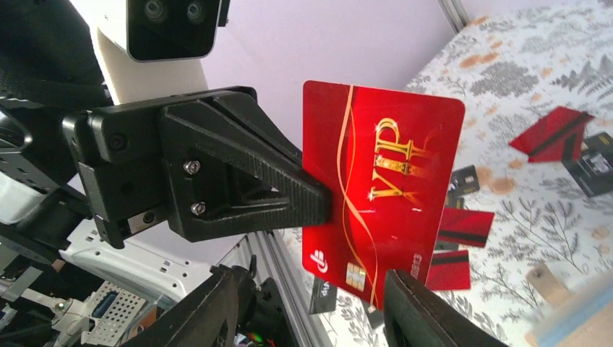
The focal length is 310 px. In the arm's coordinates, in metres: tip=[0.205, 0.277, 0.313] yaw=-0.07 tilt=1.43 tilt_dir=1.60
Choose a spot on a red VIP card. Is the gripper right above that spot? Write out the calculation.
Red VIP card: at (383, 203)
Spot straight below the gripper: below the image
Gap right in the image ≈ 0.029 m
Gap up in the image ≈ 0.021 m
Image right, in the arm's axes = (cos(yaw), sin(yaw)) = (cos(-0.07), sin(-0.07)) = (0.998, -0.070)
Image up, in the arm's axes = (-sin(yaw), cos(yaw)) = (0.070, 0.998)
Move = gap right × image right + gap up × image up = 0.029 × (0.998, -0.070) + 0.021 × (0.070, 0.998) = (0.030, 0.019) m
New position = tip + move = (0.205, 0.277) + (0.030, 0.019) = (0.235, 0.296) m
Distance to move = √(0.030² + 0.019²) = 0.036 m
Lined up (within 0.02 m)? 0.036 ≥ 0.02, so no
